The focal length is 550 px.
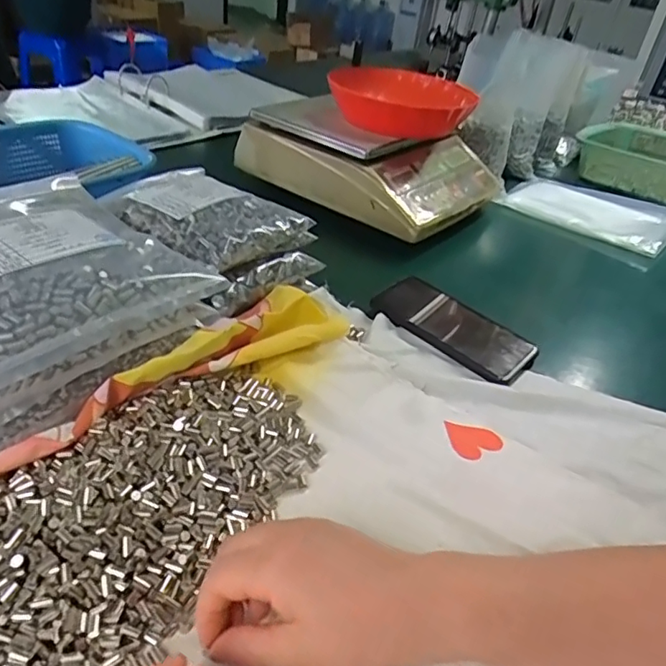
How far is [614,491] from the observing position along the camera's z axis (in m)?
0.411

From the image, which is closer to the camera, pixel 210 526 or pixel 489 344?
pixel 210 526

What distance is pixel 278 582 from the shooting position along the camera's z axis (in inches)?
10.00

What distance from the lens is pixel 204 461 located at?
0.376 meters

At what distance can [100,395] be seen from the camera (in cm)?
38.3

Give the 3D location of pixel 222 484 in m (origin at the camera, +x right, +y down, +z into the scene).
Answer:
(-0.074, 0.101, 0.367)

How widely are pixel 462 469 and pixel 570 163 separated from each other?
0.847 metres

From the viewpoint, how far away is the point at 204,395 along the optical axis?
43.2cm

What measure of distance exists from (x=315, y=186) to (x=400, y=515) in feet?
1.630

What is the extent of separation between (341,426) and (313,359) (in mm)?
77

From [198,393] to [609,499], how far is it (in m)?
0.322

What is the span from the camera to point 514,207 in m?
0.876

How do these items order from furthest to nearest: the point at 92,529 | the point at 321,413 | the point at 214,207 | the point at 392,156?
the point at 392,156, the point at 214,207, the point at 321,413, the point at 92,529

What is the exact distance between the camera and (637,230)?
78.7cm

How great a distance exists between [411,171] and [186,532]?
0.559 m

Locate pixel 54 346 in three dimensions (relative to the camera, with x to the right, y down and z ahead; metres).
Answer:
(-0.177, 0.008, 0.348)

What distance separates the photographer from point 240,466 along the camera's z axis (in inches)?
15.08

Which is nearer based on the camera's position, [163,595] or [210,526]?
[163,595]

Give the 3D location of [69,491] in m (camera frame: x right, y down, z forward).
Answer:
(-0.159, 0.096, 0.330)

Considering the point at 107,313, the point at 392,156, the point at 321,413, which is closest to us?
the point at 107,313

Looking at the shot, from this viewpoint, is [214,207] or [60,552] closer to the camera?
[60,552]

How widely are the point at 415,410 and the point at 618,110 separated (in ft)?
4.026

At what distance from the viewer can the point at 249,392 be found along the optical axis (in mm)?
457
